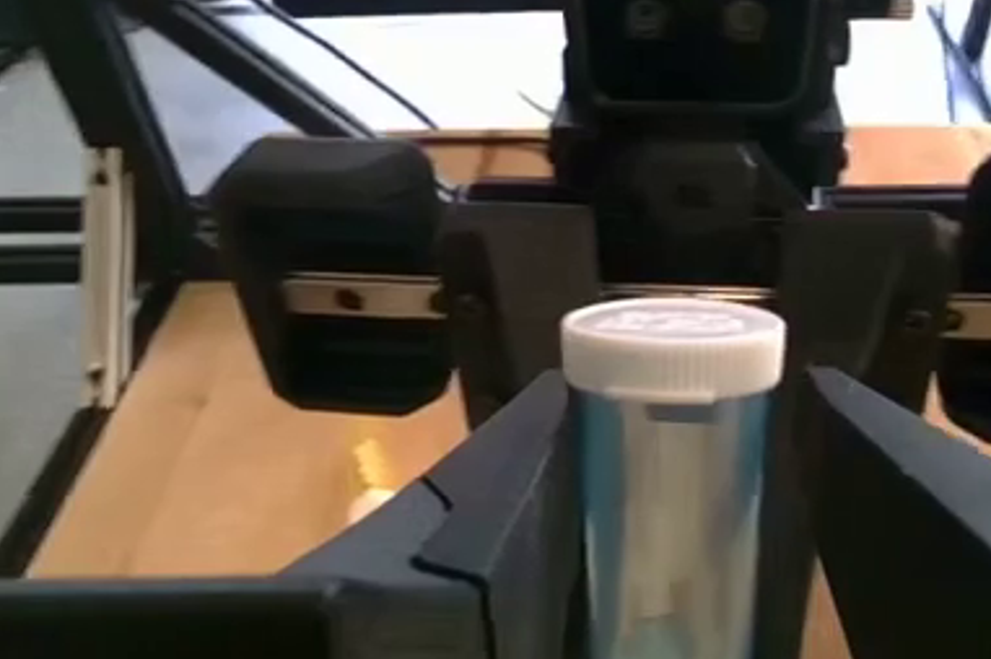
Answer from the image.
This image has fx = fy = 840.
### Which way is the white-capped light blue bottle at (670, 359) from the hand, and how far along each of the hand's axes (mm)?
5 to the left, then 14 up, then 15 back

